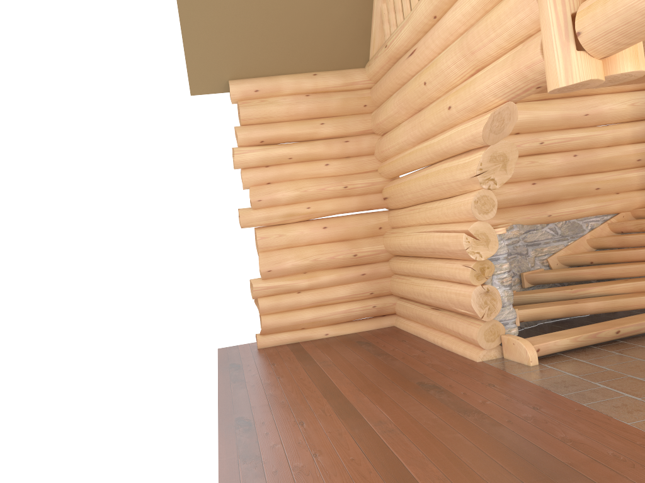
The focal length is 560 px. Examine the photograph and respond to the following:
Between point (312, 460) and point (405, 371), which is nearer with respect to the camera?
point (312, 460)

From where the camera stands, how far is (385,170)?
9.12 metres

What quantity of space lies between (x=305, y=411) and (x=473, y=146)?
3348 millimetres

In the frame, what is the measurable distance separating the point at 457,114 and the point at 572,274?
3.00 metres

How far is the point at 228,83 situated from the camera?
356 inches

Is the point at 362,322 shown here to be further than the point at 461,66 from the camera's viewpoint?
Yes

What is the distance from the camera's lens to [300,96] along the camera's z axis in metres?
9.17

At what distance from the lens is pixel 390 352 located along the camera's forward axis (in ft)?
24.8

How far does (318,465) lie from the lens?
423 cm

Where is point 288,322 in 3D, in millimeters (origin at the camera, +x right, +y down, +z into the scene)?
(-561, 1323, 9130)

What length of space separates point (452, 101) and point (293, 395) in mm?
3728

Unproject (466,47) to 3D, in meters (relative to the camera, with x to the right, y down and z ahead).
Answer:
(1.49, -2.01, 5.78)

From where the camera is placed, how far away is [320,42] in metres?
8.98

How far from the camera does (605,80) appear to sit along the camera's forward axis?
4.45 m

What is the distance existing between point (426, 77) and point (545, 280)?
10.7 feet

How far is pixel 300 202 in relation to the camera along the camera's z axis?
9283mm

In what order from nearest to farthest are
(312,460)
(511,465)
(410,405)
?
(511,465), (312,460), (410,405)

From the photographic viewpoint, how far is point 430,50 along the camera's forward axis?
6864 millimetres

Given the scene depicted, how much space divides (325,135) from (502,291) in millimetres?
4107

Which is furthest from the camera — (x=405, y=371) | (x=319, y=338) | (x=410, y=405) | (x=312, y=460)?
(x=319, y=338)

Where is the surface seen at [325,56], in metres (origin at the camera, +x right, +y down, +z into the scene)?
(0.05, -3.03, 9.15)

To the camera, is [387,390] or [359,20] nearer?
[387,390]

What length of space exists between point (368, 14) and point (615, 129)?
13.5 feet
